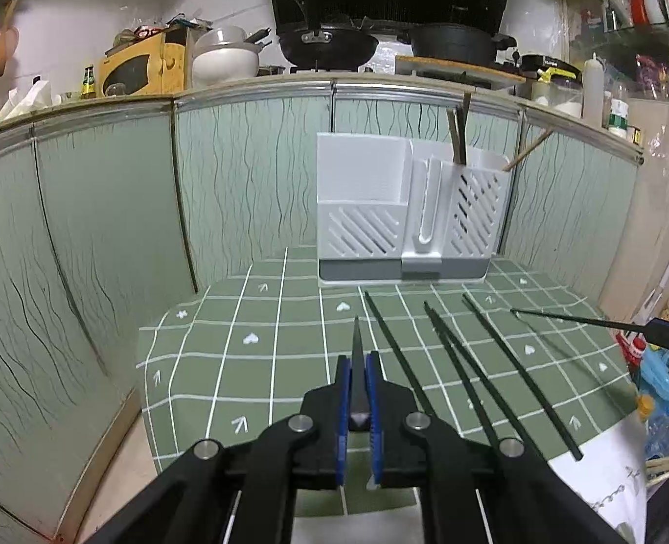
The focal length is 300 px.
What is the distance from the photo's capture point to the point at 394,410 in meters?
0.078

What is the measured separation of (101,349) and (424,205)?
0.704 metres

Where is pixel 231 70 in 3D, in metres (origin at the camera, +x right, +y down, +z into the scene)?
(-0.270, -0.515, 0.612)

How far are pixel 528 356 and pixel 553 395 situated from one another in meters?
0.055

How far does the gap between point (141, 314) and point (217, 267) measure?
0.284 meters

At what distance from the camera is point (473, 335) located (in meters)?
0.295

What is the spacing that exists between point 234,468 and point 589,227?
36.53 inches

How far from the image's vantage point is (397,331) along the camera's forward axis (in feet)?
0.994

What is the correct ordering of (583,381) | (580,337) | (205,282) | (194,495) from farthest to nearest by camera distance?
1. (205,282)
2. (580,337)
3. (583,381)
4. (194,495)

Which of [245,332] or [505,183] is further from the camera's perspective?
[505,183]

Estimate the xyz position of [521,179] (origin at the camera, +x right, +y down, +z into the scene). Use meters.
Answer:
(0.445, -0.231, 0.602)

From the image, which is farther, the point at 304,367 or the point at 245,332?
the point at 245,332

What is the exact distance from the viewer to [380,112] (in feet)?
2.011

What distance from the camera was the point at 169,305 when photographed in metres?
0.797

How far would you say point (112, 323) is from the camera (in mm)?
559

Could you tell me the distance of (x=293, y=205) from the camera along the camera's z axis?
75.3 cm

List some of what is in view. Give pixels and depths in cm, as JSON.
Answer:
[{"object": "green checked desk", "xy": [267, 348], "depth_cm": 27.7}, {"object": "white slotted utensil holder", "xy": [408, 213], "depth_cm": 34.3}]

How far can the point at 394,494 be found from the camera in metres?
0.154
